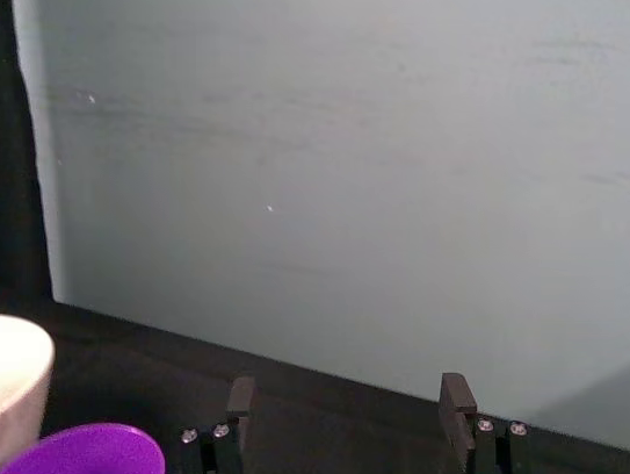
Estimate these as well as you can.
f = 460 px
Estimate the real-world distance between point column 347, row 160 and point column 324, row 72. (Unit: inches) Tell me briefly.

Around 4.9 inches, point to point.

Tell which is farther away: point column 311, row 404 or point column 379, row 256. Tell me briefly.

Point column 379, row 256 sits farther back.

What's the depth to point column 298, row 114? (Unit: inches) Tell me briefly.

About 25.1 inches from the camera.

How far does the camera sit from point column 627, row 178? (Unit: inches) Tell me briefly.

That's 21.1 inches.

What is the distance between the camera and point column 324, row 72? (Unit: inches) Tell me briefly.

Estimated at 24.0 inches.

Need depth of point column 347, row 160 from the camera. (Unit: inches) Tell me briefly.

Close to 25.1 inches.

